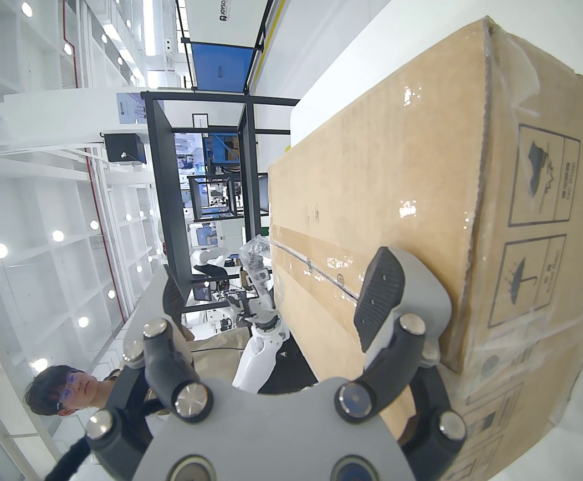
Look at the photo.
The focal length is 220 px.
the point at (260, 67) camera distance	313 centimetres
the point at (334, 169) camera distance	15 centimetres
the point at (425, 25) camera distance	22 centimetres
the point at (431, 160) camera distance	8 centimetres
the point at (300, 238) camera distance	24 centimetres
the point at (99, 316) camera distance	410 centimetres
